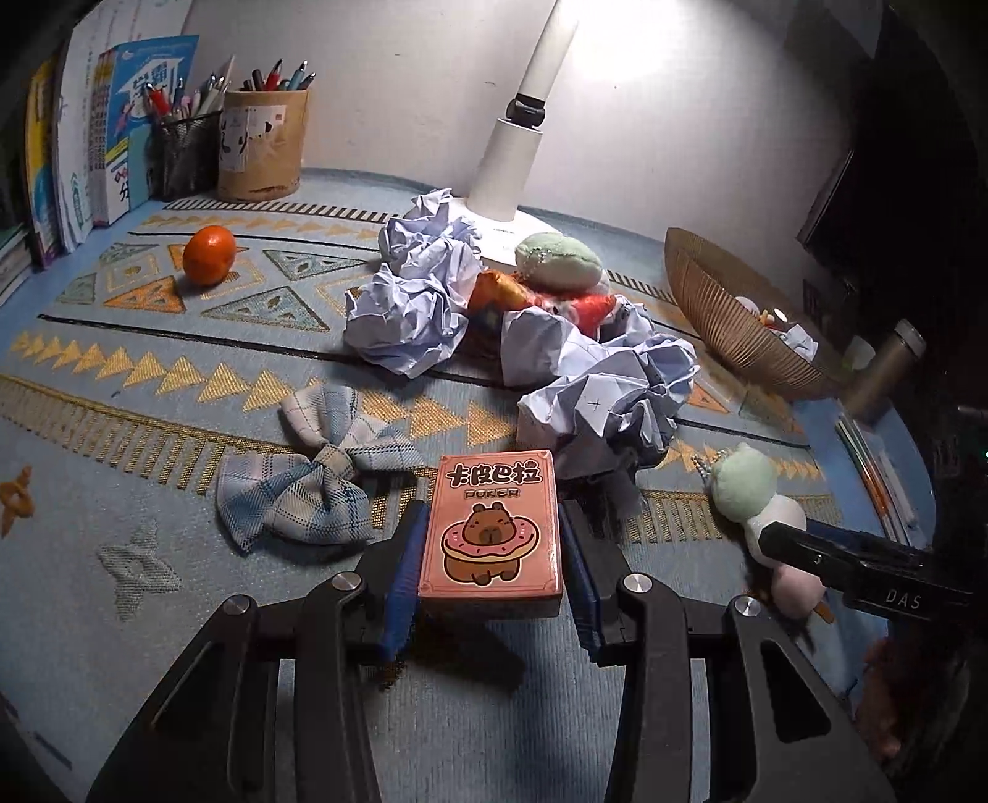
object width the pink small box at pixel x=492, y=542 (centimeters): 3.6
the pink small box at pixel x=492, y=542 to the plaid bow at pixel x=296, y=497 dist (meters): 0.070
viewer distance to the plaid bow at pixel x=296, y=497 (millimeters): 115
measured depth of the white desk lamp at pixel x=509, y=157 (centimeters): 29.2
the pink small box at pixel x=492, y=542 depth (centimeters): 9.6
